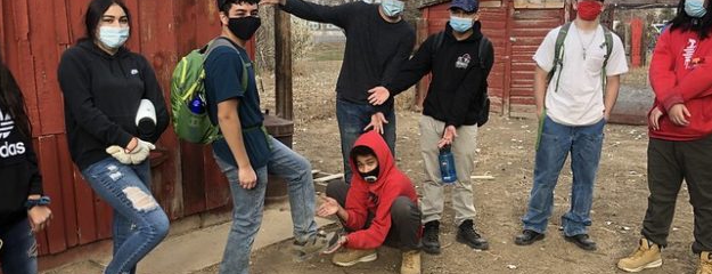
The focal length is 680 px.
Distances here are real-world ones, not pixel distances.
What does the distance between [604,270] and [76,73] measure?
3.69 metres

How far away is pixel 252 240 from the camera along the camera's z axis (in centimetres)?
384

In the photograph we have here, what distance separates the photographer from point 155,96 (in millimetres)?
3654

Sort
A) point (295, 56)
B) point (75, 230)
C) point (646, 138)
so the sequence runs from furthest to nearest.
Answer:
1. point (295, 56)
2. point (646, 138)
3. point (75, 230)

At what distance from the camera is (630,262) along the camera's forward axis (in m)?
4.76

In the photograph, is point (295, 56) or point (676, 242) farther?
point (295, 56)

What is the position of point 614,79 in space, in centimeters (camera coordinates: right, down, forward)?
(186, -41, 493)

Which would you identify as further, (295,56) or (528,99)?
(295,56)

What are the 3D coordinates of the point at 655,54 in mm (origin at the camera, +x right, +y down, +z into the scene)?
(2016, -556, 4614)

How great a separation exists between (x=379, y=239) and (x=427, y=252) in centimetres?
82

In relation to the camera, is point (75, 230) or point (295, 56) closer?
point (75, 230)

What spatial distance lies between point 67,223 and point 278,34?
3031mm

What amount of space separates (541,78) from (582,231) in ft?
4.03

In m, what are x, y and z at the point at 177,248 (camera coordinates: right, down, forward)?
(-1.34, 0.83, 5.07)

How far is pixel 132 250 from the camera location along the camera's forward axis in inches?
134

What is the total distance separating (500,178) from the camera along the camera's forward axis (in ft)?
24.8

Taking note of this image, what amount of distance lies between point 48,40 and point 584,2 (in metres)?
3.64

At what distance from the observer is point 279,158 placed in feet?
13.2

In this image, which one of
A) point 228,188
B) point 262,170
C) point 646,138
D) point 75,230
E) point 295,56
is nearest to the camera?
point 262,170

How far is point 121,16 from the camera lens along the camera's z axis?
346cm

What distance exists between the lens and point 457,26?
188 inches

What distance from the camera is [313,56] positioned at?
26.9 metres

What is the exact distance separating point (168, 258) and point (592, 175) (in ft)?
10.4
